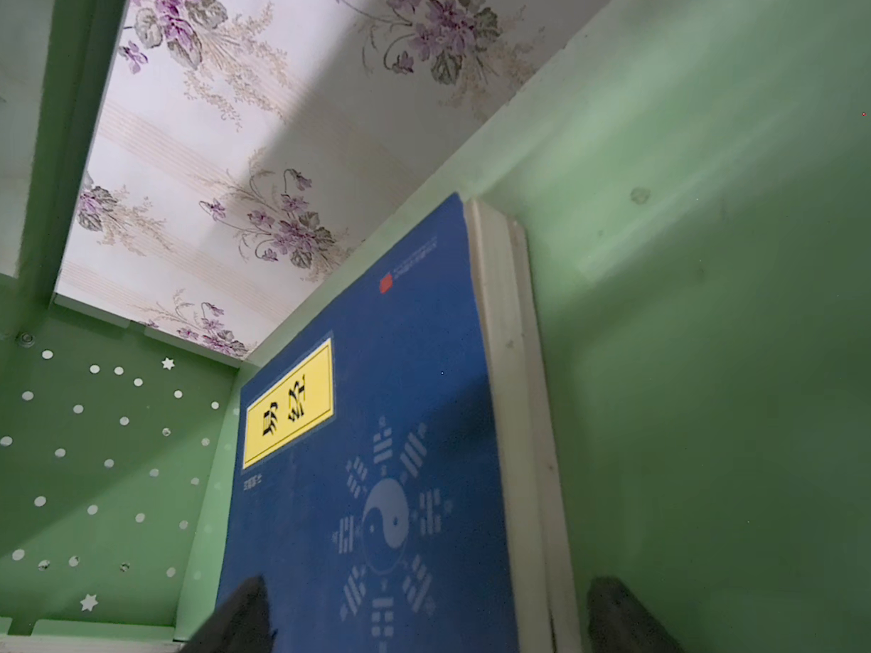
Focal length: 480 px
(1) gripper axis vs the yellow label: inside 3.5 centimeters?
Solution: No.
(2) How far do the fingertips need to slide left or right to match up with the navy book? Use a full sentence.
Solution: Measured left/right from the fingertips, the navy book sits 1.7 centimeters left.
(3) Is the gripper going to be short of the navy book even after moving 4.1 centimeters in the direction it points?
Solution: Yes.
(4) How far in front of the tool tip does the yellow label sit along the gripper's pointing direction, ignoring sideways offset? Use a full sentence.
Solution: The forward distance from the fingertips along the gripper's axis to the yellow label is 11.8 centimeters.
